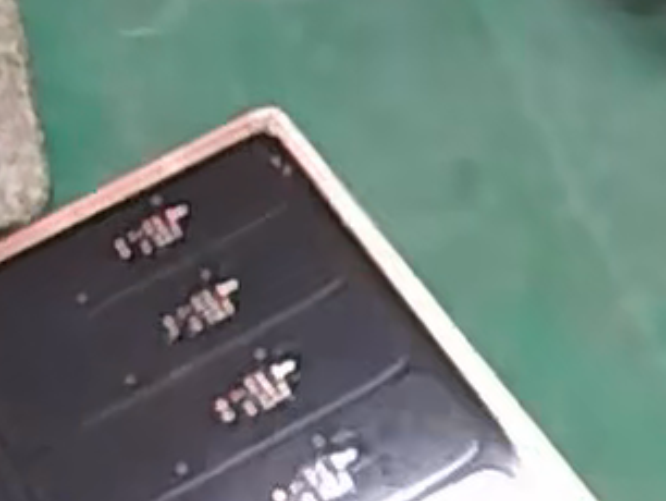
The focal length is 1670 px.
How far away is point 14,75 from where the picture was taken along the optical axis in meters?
0.683

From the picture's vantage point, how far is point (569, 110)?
142.2 centimetres

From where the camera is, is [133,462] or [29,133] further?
[29,133]

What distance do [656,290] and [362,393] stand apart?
919mm

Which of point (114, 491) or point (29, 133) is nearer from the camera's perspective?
point (114, 491)

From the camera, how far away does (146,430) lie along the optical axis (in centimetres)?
45.5

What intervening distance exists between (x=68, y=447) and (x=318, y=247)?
95 mm

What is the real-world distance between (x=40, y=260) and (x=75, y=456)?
0.235 ft

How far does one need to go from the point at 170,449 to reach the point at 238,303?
0.164ft

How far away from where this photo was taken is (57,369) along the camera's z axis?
47.3cm

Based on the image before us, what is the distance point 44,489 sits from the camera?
450mm

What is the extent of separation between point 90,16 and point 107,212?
978 millimetres

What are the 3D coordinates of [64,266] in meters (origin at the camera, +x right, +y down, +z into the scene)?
(-0.080, 0.005, 0.495)

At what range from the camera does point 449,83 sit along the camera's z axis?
1.443 m

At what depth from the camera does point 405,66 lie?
145.1cm

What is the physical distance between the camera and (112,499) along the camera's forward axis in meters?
0.445

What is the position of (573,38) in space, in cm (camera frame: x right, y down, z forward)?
(20.6, -18.3, 146.1)

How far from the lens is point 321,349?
469 millimetres

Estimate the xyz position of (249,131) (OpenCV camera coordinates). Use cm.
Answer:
(-2.6, -3.7, 51.8)
